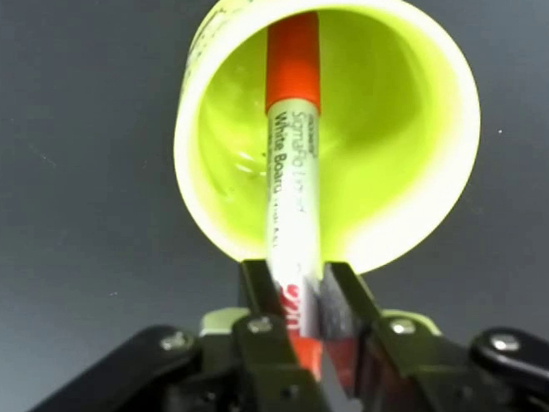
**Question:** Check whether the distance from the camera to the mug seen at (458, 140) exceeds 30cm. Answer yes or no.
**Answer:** No

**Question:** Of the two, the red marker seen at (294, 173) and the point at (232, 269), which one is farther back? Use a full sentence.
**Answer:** Of the red marker seen at (294, 173) and the point at (232, 269), the camera is farther from the point at (232, 269).

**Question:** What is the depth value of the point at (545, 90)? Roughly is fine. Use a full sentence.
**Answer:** The camera is separated from the point at (545, 90) by 28cm.

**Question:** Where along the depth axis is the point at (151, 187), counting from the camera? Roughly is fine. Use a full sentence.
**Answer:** Along the camera's viewing axis, the point at (151, 187) is 28cm out.

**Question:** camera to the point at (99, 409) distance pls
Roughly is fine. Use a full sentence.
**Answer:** Judging by eye, the point at (99, 409) is 10cm from the camera.

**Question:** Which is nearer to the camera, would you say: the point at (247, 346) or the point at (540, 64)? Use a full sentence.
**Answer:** Between the point at (247, 346) and the point at (540, 64), the one that comes first in depth is the point at (247, 346).

